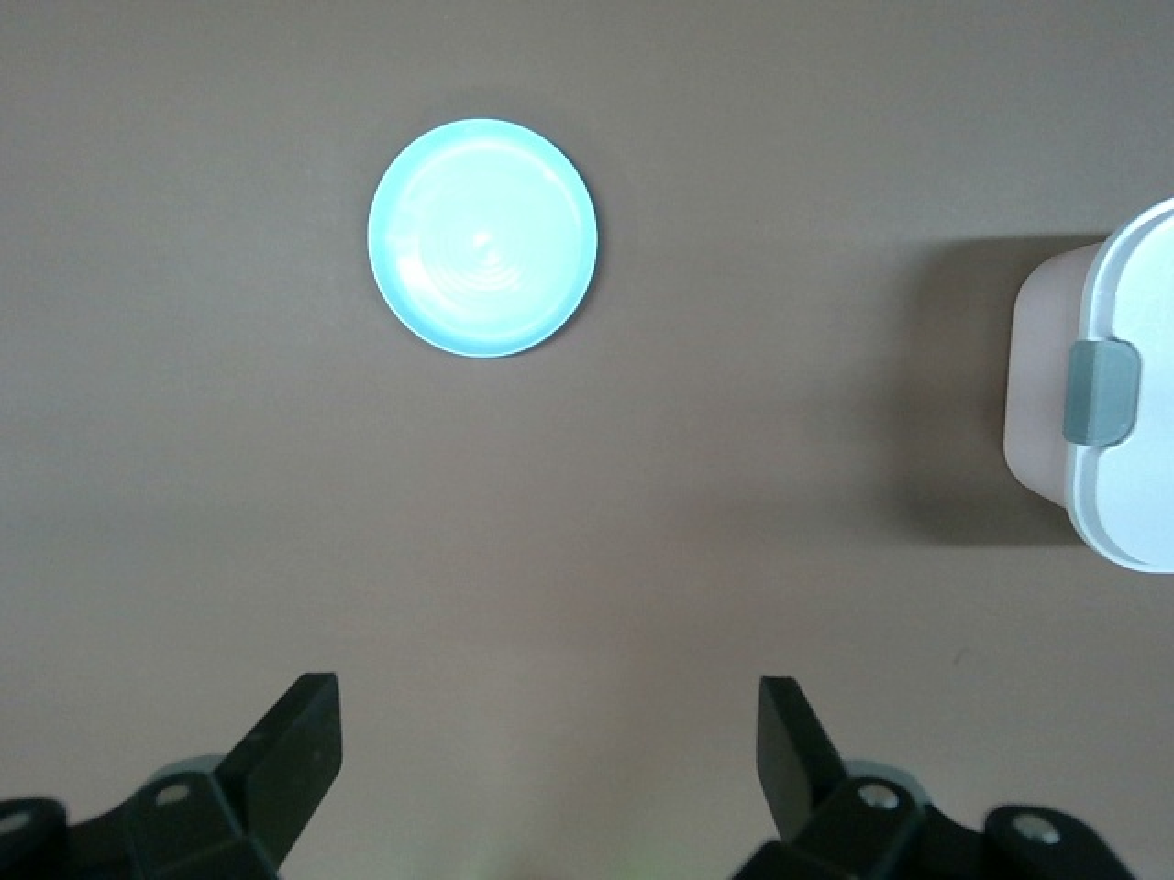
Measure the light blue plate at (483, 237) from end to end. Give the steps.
Real size ~ 18.5 cm
Opposite edges: (483, 120), (483, 356)
Size in pixels = 356 - 120 = 236 px
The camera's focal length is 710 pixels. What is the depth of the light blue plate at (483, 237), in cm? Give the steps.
Distance from the camera = focal length * real size / size in pixels = 710 * 18.5 / 236 = 55.7 cm
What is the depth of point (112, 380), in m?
0.619
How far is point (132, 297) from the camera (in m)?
0.606
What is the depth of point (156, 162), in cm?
58.5
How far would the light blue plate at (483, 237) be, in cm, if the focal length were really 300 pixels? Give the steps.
Distance from the camera = focal length * real size / size in pixels = 300 * 18.5 / 236 = 23.5 cm
